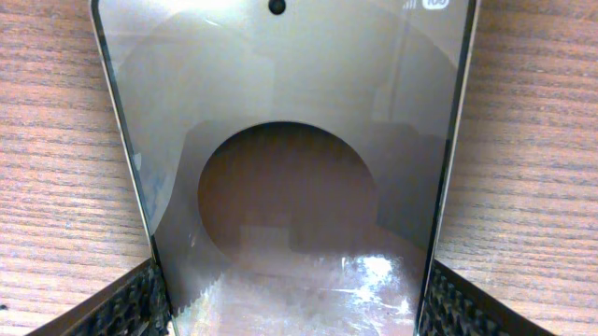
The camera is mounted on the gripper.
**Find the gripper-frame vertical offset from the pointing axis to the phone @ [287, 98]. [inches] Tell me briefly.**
Should be 2.2 in up.

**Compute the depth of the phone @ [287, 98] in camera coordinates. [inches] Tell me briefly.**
Roughly 2.7 in.

